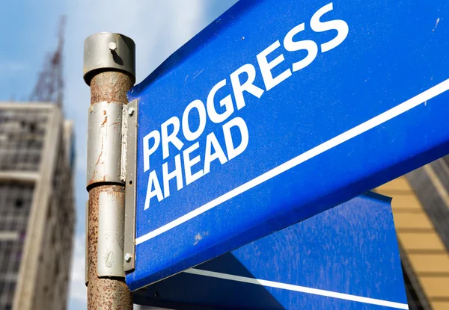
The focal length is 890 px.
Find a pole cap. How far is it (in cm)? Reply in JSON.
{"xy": [108, 54], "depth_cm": 124.8}
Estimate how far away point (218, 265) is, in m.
1.27
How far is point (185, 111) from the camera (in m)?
1.16
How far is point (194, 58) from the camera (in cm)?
117.9
